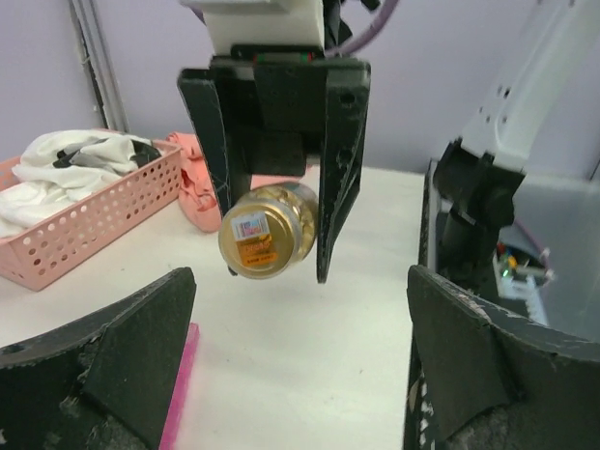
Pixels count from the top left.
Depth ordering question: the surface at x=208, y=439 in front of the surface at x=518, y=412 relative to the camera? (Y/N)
N.
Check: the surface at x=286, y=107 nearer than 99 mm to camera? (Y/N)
N.
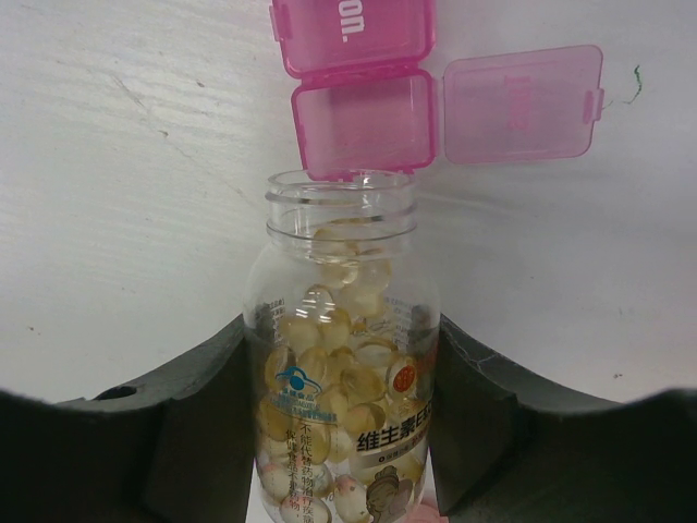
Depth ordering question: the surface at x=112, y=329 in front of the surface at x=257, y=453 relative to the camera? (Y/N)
N.
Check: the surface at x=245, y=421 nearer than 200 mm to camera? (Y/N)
Y.
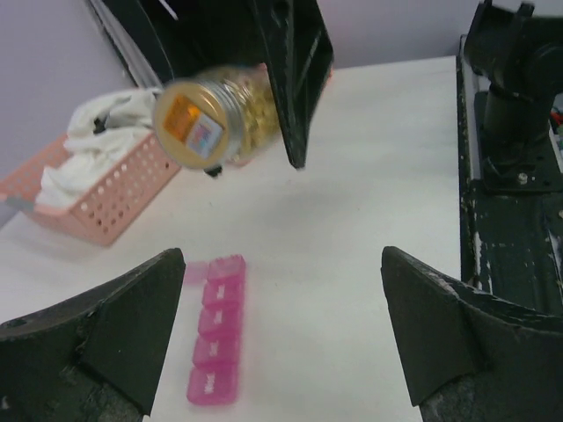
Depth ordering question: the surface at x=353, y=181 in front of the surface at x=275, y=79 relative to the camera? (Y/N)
N.
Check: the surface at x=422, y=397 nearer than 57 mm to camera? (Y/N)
N.
